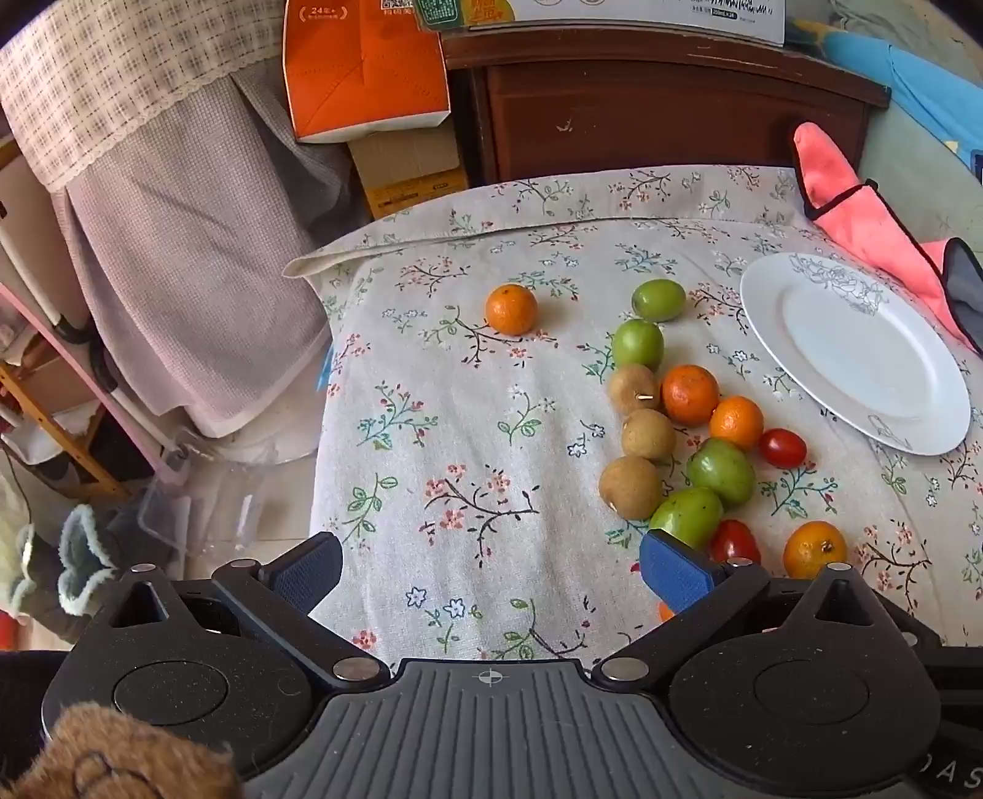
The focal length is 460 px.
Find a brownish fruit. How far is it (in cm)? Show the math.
Pixel: (630, 487)
Edge pixels: (613, 510), (651, 463)
Span in the image = √((651 − 613)² + (510 − 463)²) = 60 px
Real span ≈ 2.7 cm
Depth = focal length × real span / span in the image = 460 × 2.7 / 60 = 20.7 cm
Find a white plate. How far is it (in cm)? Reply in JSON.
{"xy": [848, 339], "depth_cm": 25.7}
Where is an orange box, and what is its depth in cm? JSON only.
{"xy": [363, 70], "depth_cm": 36.3}
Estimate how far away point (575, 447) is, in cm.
23.8
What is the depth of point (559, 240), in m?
0.370
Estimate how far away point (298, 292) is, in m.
0.509
